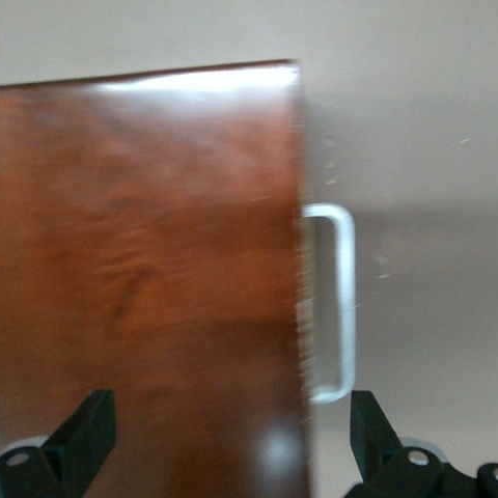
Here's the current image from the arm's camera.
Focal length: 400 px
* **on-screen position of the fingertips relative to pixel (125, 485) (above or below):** above
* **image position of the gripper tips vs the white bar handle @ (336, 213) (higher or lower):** lower
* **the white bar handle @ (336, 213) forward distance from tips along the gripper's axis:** 0.286 metres
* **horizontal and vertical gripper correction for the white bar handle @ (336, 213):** right 0.096 metres / up 0.082 metres
